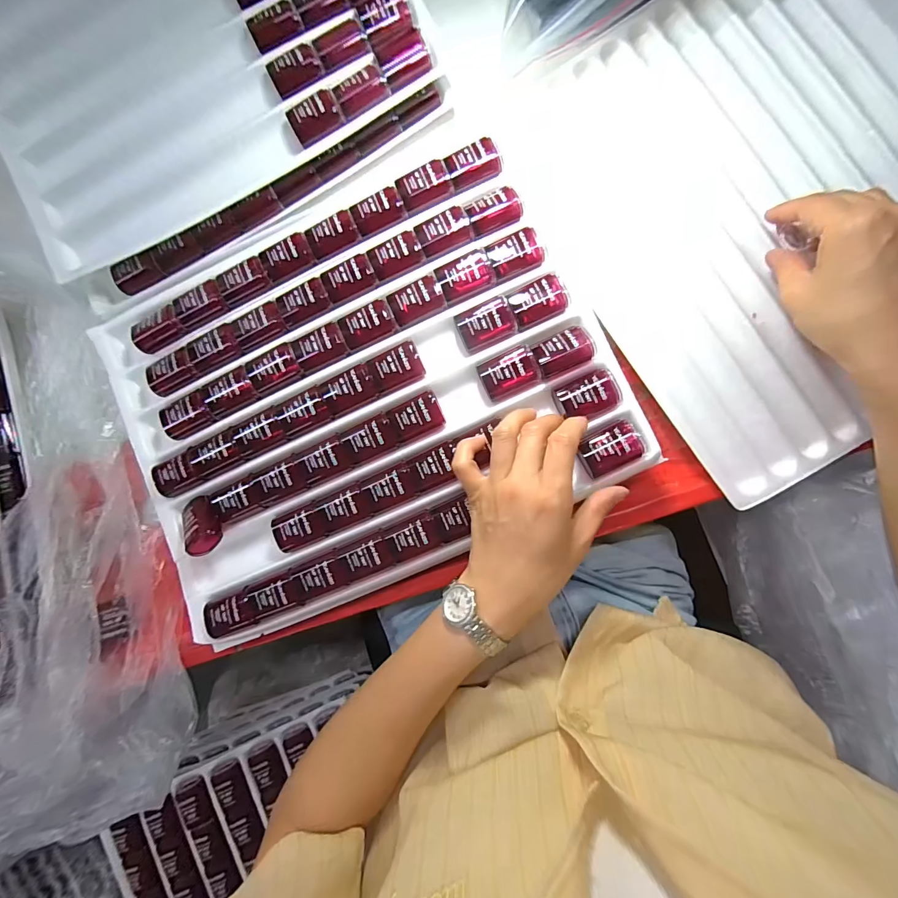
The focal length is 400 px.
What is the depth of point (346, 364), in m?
0.307
